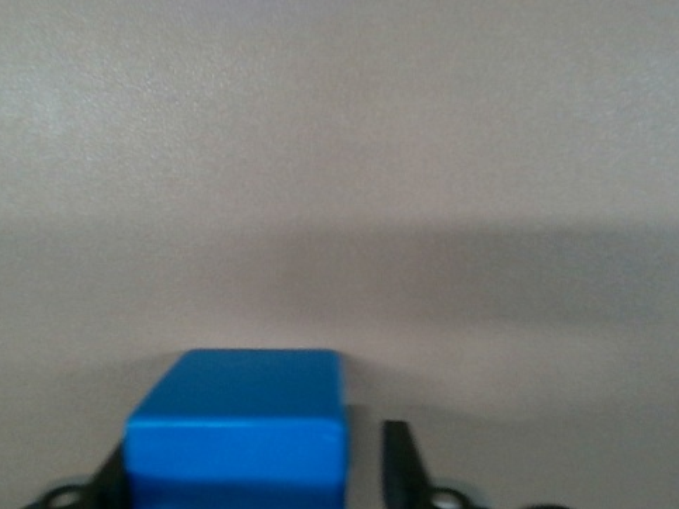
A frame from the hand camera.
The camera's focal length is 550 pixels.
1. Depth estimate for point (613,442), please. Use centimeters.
17.4 cm
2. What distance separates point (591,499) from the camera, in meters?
0.176 m
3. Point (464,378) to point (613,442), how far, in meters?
0.051 m
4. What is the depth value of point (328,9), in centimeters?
15.5 cm
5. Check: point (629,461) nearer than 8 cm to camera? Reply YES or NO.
NO
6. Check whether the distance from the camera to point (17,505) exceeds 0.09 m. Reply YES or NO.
YES
